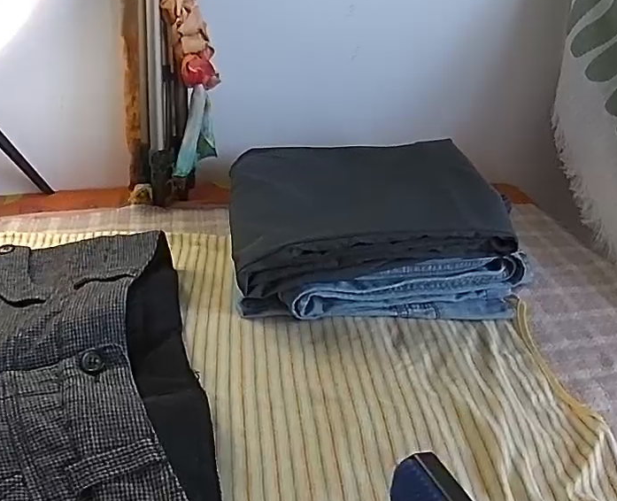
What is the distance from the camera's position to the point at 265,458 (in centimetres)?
31.0

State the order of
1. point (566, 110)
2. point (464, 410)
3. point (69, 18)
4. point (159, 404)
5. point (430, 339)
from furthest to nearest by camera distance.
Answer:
1. point (566, 110)
2. point (69, 18)
3. point (430, 339)
4. point (464, 410)
5. point (159, 404)

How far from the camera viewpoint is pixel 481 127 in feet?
2.38

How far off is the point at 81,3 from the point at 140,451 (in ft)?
1.66

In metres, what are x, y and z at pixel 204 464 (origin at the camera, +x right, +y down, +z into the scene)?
(-0.054, 0.118, 0.283)

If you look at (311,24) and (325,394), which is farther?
(311,24)

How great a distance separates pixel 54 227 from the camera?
0.55m

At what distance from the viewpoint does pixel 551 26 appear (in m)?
0.67

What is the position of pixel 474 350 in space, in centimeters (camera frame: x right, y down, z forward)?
(13.5, 7.4, 41.8)

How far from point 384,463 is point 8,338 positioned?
0.27 m

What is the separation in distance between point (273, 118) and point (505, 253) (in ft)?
1.12

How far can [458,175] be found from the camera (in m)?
0.50

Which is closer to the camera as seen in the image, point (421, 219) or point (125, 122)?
point (421, 219)

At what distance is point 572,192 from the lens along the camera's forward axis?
0.65 m

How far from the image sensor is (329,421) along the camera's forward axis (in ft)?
1.12

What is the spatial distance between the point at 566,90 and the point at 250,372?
547mm

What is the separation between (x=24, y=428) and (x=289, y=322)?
219mm

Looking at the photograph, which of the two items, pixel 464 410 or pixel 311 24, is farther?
pixel 311 24

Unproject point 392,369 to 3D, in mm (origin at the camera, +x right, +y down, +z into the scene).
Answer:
(63, 84, 388)

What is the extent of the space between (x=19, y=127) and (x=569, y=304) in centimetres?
64.7

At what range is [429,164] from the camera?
524mm

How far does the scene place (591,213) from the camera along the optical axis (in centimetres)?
60.9

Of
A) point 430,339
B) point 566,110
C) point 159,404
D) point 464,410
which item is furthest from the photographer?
point 566,110
